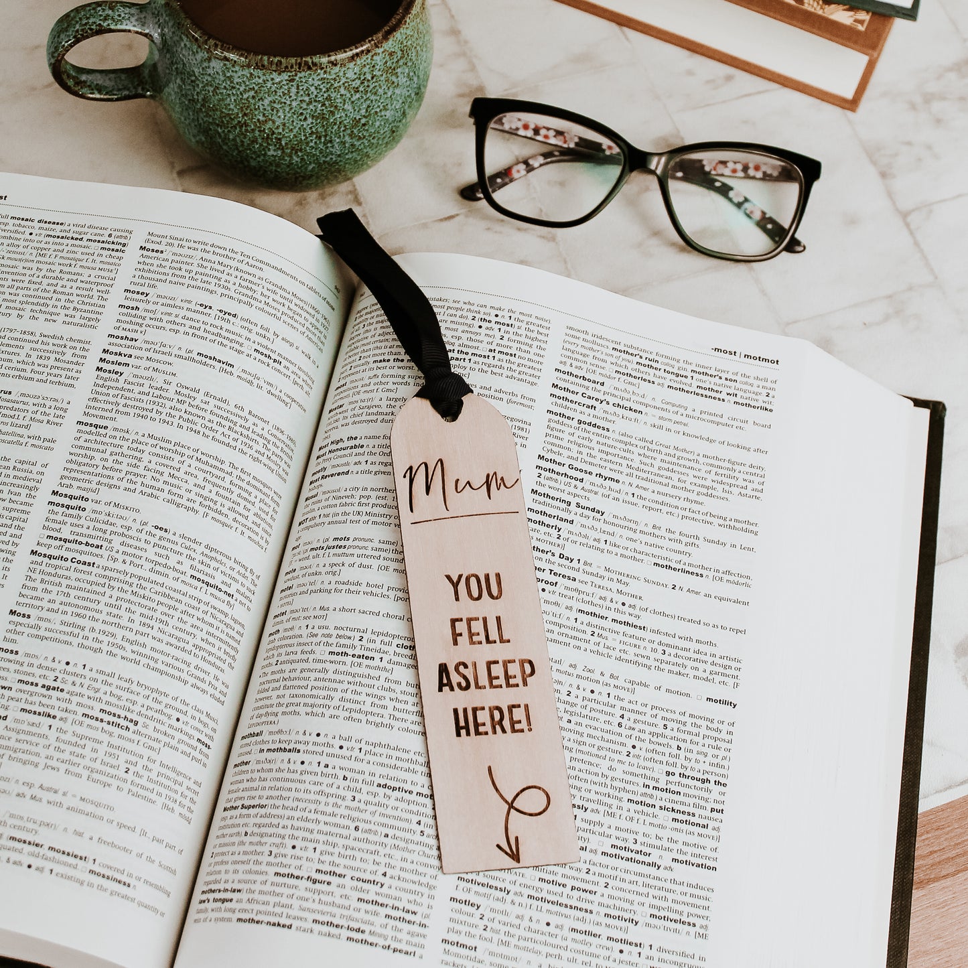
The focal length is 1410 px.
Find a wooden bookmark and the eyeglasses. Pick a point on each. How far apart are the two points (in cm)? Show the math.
Wooden bookmark: pixel (467, 597), depth ≈ 46.8 cm
Eyeglasses: pixel (603, 162), depth ≈ 56.3 cm
Difference across the image ≈ 17.4 cm
Depth difference = 56.3 − 46.8 = 9.5 cm
Total distance = √(difference across the image² + depth difference²) = √(17.4² + 9.5²) = 19.8 cm
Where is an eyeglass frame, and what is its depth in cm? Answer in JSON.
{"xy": [635, 165], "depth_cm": 55.2}
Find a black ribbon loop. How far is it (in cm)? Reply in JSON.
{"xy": [400, 309], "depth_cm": 49.6}
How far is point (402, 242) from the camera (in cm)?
54.9
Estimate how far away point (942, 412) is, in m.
0.521
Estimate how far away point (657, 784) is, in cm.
45.6
